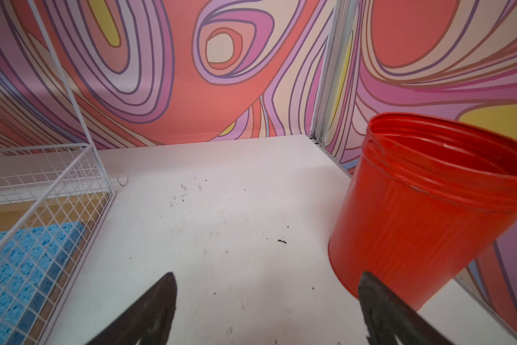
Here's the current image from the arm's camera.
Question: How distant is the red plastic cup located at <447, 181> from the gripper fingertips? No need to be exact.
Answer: Approx. 5 in.

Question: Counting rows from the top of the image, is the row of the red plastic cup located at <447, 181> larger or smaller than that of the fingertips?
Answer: Smaller.

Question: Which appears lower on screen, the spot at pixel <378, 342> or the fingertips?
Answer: The spot at pixel <378, 342>.

